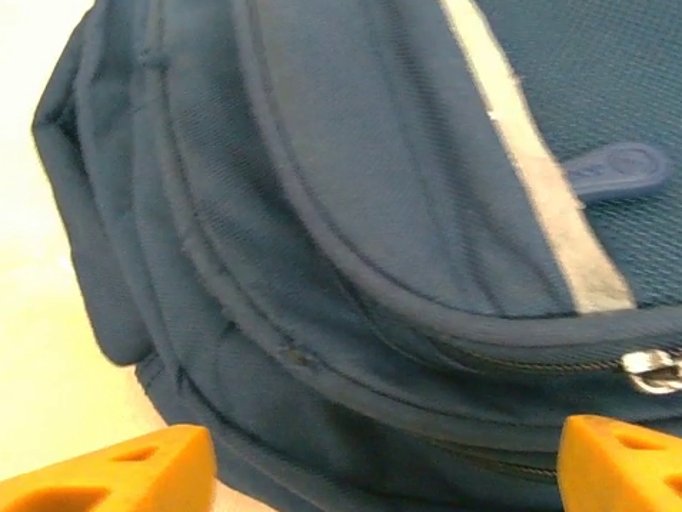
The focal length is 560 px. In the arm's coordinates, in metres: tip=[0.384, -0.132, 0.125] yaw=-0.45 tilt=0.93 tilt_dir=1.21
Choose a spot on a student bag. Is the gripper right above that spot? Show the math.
Student bag: at (355, 186)
Going straight down, the gripper lands at: (401, 466)
Error right in the picture ~ -0.005 m
Error up in the picture ~ 0.050 m
Picture right, in the arm's axes = (cos(yaw), sin(yaw)) = (cos(-0.45), sin(-0.45)) = (0.900, -0.435)
Picture up, in the arm's axes = (-sin(yaw), cos(yaw)) = (0.435, 0.900)
Move = error right * picture right + error up * picture up = -0.005 * (0.900, -0.435) + 0.050 * (0.435, 0.900) = (0.017, 0.047) m
Goal = tip + move = (0.384, -0.132) + (0.017, 0.047) = (0.401, -0.085) m
Length of the move = sqrt(0.017**2 + 0.047**2) = 0.050 m
Lined up (within 0.02 m)? 0.050 >= 0.02, so no
